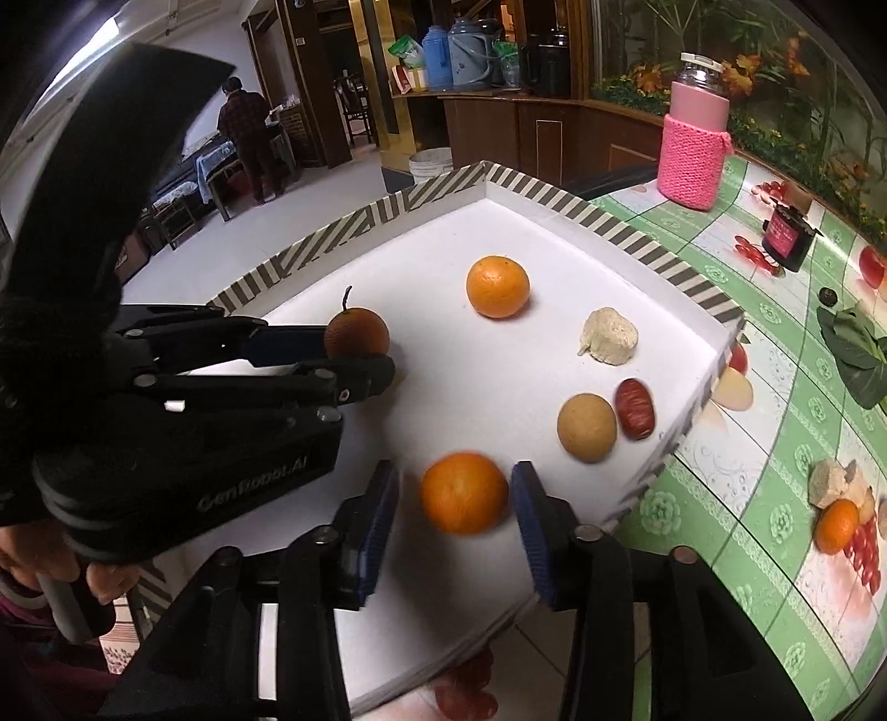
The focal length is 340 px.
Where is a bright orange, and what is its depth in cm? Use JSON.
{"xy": [464, 492], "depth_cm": 11.1}
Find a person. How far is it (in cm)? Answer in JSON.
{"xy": [244, 139], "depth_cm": 205.6}
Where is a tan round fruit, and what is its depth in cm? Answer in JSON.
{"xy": [586, 427], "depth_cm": 12.7}
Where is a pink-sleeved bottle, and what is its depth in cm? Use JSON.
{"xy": [694, 156], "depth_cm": 22.6}
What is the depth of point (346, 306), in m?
0.20
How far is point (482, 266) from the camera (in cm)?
16.9
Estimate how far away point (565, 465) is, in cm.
13.8
